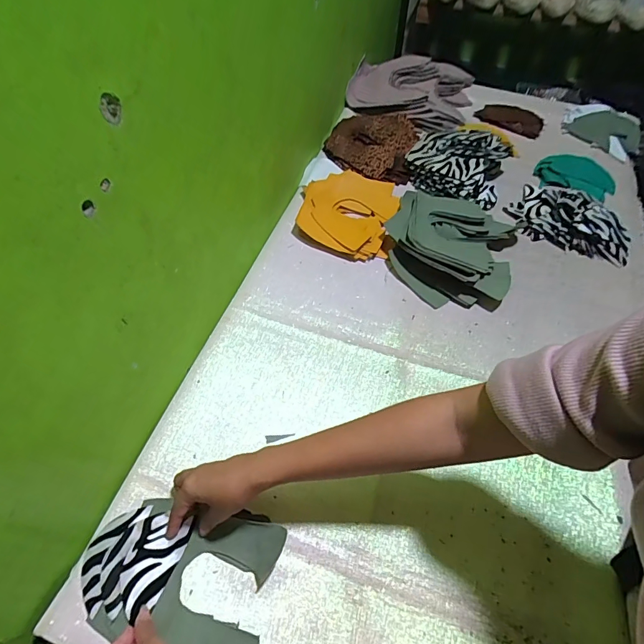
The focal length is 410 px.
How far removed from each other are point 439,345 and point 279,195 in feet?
1.132

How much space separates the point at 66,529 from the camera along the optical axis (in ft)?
1.377

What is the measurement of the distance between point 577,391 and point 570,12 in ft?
3.204

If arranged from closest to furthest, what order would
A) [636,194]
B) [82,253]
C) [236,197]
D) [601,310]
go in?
1. [82,253]
2. [236,197]
3. [601,310]
4. [636,194]

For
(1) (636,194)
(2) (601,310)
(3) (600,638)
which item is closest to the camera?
(3) (600,638)

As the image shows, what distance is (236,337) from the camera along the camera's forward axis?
0.595m

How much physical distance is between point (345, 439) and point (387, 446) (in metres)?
0.040

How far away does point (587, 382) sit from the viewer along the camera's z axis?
266mm

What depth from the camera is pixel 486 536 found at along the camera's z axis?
464mm

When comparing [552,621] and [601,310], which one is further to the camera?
[601,310]

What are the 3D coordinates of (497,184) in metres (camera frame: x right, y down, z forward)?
(0.318, -0.249, 0.749)

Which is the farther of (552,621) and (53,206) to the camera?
(552,621)

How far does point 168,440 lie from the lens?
0.517 meters

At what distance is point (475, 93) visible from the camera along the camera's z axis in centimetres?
89.6

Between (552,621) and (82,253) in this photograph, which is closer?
(82,253)

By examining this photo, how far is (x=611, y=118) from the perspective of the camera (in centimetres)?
85.2

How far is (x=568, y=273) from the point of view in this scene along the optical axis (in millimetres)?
667

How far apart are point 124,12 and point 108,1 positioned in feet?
0.049

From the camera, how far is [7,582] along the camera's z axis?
0.370 m

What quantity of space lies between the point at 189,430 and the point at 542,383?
0.407 metres

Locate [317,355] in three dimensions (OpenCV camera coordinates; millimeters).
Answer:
(-7, 48, 582)

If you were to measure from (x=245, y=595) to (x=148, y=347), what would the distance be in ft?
0.917

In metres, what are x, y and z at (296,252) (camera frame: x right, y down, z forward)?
(-0.041, -0.114, 0.681)
